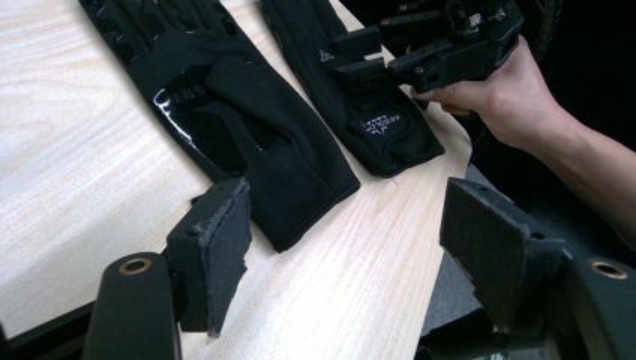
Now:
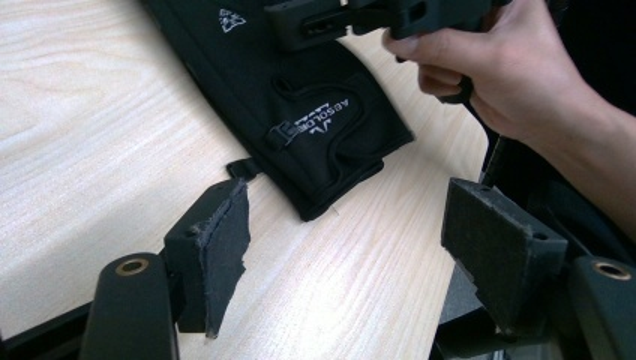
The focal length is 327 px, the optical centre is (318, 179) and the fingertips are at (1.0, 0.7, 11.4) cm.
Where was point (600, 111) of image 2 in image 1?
[571, 133]
